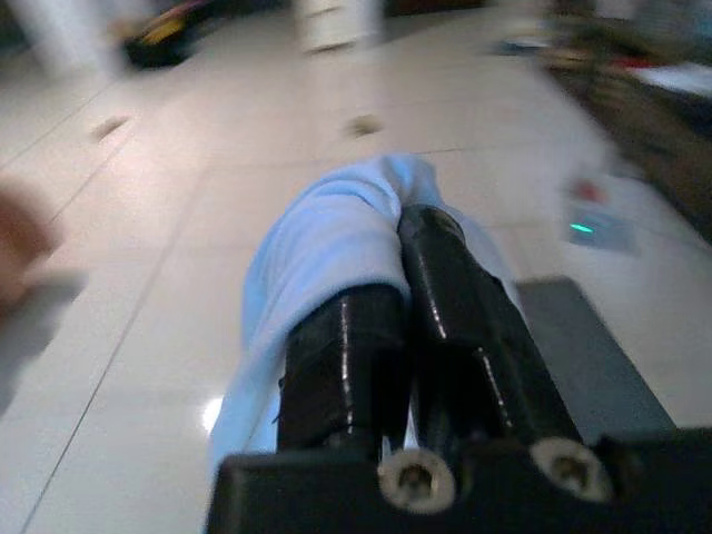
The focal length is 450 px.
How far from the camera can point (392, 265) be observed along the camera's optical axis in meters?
0.067

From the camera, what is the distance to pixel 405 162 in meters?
0.113

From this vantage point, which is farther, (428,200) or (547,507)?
(428,200)

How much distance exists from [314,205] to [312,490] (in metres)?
0.060

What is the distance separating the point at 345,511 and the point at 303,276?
3.3cm

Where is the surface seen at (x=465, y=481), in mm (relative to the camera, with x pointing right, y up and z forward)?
(15, -31, 63)

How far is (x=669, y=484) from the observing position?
0.191 ft

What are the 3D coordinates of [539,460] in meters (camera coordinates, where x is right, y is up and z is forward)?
(0.026, -0.029, 0.064)

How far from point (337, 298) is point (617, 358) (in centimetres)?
67.3

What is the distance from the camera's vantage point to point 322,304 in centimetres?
6.4

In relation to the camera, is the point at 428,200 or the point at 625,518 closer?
the point at 625,518

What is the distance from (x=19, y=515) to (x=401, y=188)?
1.144 metres

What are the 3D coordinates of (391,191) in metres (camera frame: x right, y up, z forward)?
(0.008, 0.015, 0.103)

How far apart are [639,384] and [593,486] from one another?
63.1 cm

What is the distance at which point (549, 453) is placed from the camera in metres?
0.065

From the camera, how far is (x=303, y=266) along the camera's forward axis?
0.073 m

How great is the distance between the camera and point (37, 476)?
3.070 feet

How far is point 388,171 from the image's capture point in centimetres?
10.8

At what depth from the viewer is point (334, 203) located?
3.87 inches
